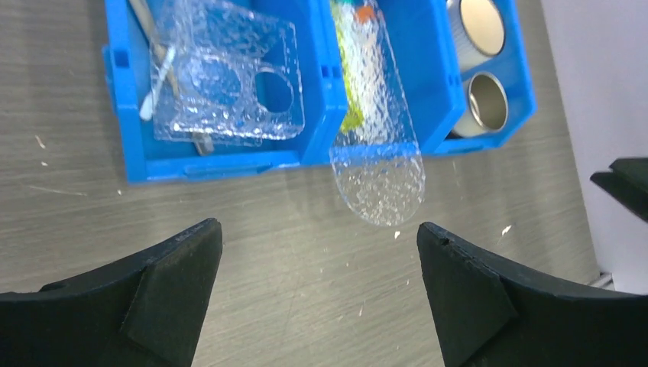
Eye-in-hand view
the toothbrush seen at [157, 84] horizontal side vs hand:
left
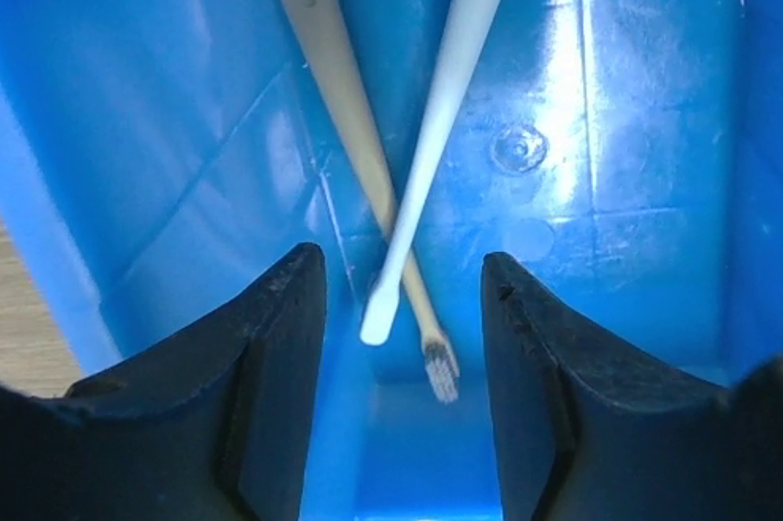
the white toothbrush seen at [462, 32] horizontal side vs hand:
right
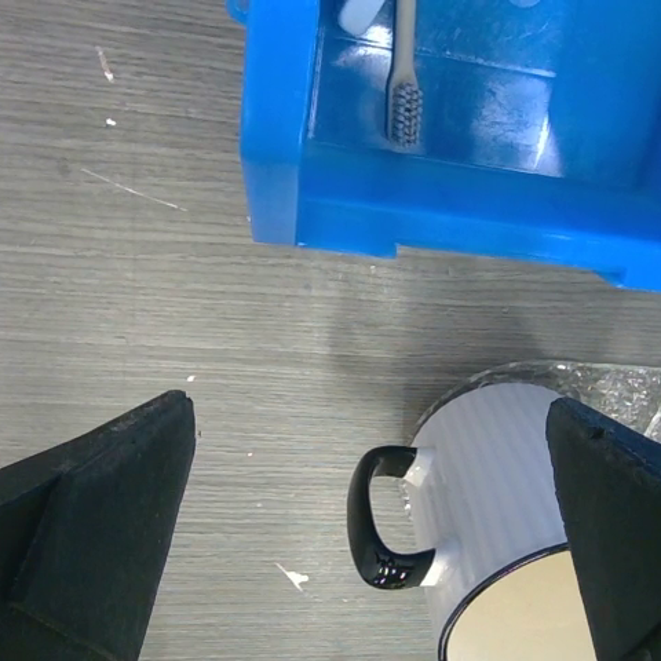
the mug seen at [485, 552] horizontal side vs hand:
right
